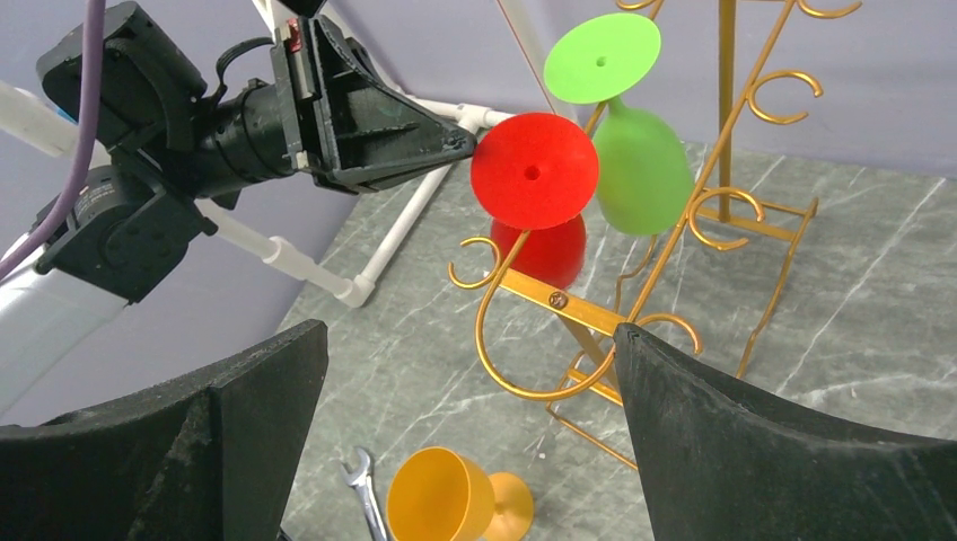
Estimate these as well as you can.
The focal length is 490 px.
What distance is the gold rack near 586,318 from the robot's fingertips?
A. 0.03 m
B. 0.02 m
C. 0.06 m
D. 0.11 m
D. 0.11 m

